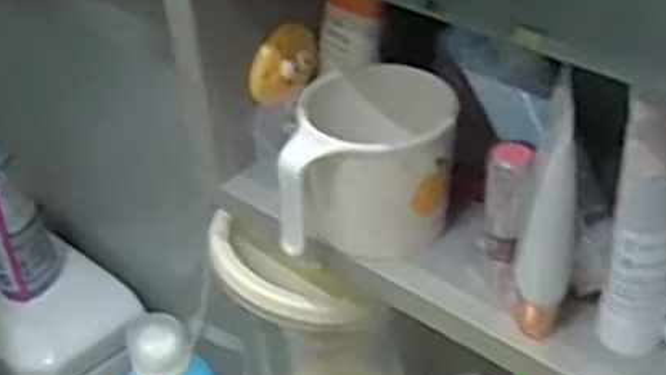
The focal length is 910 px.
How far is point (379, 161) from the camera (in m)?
0.418
